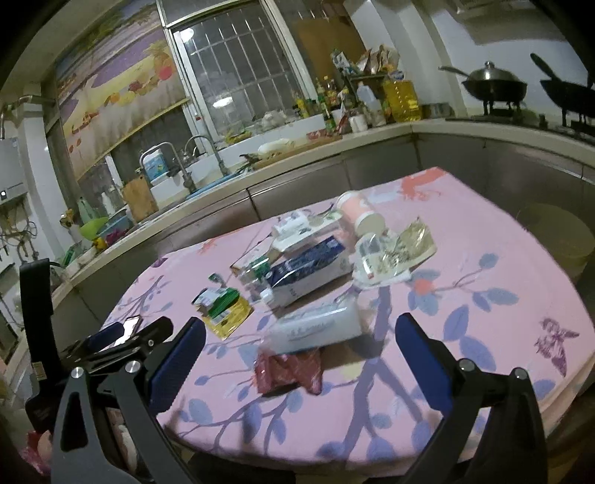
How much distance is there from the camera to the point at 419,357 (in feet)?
0.271

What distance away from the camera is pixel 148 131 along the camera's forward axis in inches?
42.04

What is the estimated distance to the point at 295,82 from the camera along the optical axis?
1.227m

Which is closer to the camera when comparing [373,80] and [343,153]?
[343,153]

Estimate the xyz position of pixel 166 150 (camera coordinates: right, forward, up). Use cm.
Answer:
(-80.9, 111.3, 63.1)

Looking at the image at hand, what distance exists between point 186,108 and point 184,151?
12.67 inches

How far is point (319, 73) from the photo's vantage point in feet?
3.659

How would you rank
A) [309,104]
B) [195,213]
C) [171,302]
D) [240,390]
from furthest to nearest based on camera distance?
[309,104] → [195,213] → [171,302] → [240,390]

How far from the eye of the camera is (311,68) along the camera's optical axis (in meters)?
1.106

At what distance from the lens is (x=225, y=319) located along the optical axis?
0.339m

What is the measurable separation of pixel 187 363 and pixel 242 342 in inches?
8.73

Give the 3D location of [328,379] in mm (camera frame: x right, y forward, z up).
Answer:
(31, 212, -131)

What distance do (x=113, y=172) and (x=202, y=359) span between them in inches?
59.36

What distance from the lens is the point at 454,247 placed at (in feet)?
0.931

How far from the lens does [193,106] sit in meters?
1.068

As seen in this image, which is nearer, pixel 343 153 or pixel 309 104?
pixel 343 153

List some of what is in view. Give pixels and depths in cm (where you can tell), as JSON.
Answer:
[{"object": "red wrapper", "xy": [288, 371], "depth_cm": 21.5}, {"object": "pale bin", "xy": [554, 238]}, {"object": "tissue pack", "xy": [316, 330], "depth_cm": 20.8}]

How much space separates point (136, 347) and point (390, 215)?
1.482ft
